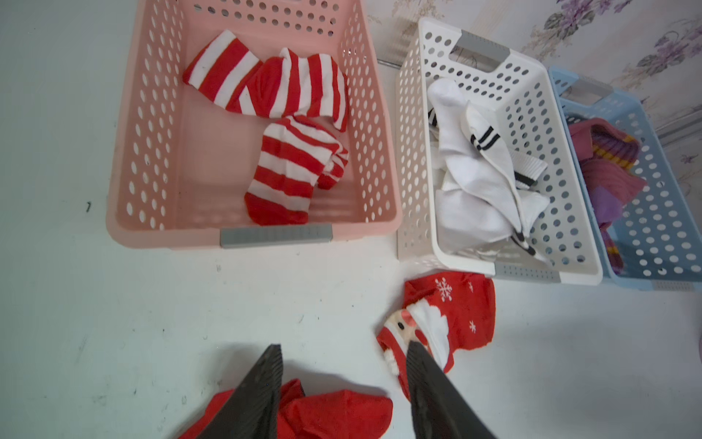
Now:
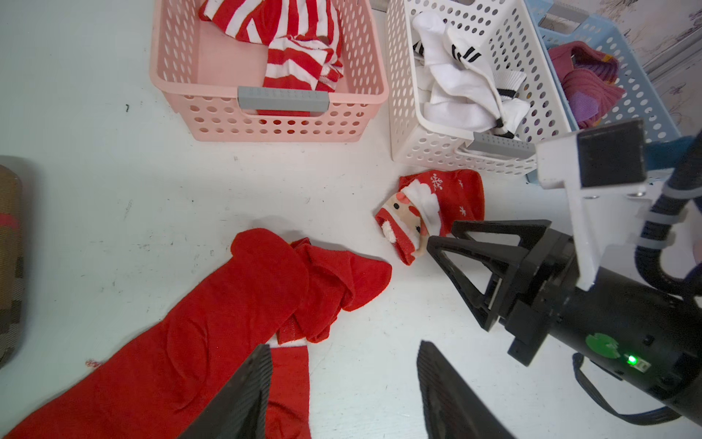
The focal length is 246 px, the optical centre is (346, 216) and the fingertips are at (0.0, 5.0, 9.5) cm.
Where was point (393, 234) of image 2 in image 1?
[397, 366]
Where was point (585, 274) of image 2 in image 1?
out of view
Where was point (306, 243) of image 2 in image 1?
[297, 397]
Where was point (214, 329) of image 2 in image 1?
out of view
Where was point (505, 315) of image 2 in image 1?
out of view
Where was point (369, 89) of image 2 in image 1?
[379, 210]
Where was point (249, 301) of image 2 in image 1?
out of view
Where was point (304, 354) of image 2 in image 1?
out of view
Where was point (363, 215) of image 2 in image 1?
[363, 332]
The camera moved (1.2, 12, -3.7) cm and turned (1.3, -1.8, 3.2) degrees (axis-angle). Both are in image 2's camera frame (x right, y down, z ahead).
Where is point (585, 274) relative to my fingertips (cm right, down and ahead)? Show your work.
In image 1: out of view, so can't triangulate
Depth by eye ≈ 14.8 cm
Right of the camera ≈ 14.4 cm
Down from the camera ≈ 3.3 cm
From the fingertips = (right, down, depth) - fingertips = (14.4, 3.3, 14.8) - (0.0, 5.0, 9.5) = (14.4, -1.7, 5.3) cm
If I closed now, would that point be between the fingertips? no
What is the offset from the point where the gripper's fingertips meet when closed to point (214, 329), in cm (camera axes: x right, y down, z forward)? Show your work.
In image 1: out of view, so can't triangulate
Depth by eye ≈ 21.1 cm
Right of the camera ≈ -11.3 cm
Down from the camera ≈ 9.1 cm
From the fingertips = (right, down, depth) - fingertips = (-11.3, 9.1, 21.1) - (0.0, 5.0, 9.5) = (-11.3, 4.1, 11.6) cm
If I closed now, would that point be between the fingertips? no
